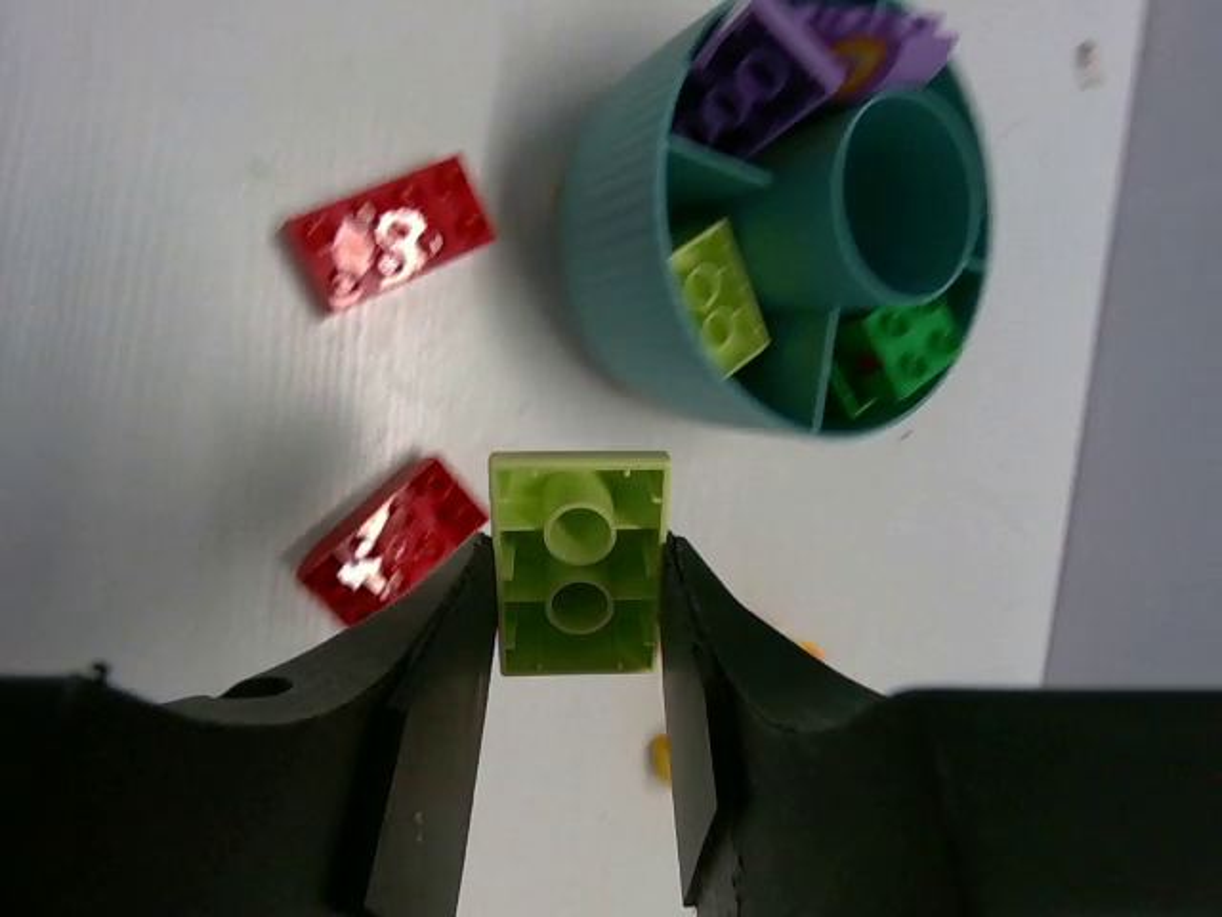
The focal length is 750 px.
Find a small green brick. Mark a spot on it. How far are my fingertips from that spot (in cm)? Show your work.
Where the fingertips would meet: pixel (579, 553), depth ≈ 14.9 cm
Small green brick: pixel (913, 344), depth ≈ 25.5 cm
Forward = object depth − fingertip depth = 25.5 − 14.9 = 10.6 cm
Right of the fingertips ≈ 11.0 cm
Down from the fingertips ≈ -5.9 cm
Distance = √(forward² + right² + down²) = √(10.6² + 11.0² + (-5.9)²) = 16.4 cm
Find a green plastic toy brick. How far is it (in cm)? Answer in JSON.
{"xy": [579, 516], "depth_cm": 13.7}
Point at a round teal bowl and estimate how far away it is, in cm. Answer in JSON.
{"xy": [638, 329], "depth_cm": 23.9}
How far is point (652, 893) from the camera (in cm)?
35.3
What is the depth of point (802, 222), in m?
0.220
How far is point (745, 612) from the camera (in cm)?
10.3
